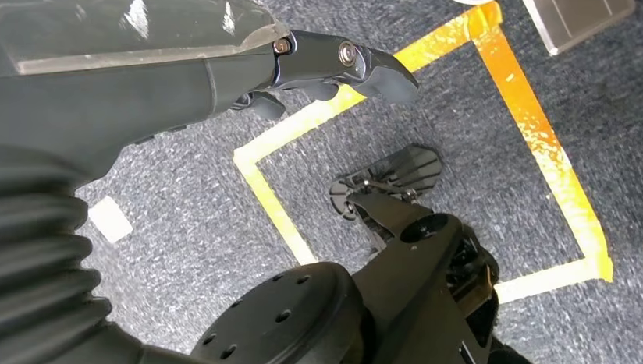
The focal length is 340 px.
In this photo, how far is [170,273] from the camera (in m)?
1.023

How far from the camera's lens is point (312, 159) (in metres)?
0.742

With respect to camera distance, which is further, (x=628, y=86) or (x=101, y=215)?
(x=101, y=215)

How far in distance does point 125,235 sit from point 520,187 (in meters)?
1.053

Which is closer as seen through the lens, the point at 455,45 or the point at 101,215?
the point at 455,45

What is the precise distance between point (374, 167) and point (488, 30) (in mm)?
313

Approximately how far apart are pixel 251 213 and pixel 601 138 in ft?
2.375

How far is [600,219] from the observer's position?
24.10 inches

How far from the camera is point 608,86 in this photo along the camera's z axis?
1.762 feet

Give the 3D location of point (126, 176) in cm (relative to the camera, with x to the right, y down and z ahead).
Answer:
(-53.8, -1.5, 92.8)

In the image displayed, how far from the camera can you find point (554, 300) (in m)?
0.692

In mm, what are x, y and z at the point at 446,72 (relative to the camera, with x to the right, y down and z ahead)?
(224, -195, 601)

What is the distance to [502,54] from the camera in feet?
1.855

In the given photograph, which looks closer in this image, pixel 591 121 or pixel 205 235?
pixel 591 121

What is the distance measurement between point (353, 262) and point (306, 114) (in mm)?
364

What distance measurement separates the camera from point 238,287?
955 mm

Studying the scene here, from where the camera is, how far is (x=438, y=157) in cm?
64.8

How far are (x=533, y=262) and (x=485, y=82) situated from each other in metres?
0.379

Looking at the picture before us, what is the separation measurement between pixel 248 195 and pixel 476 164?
1.684 feet

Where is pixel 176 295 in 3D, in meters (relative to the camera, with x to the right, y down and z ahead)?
(-0.452, 0.356, 1.053)

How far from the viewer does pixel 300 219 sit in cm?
80.9
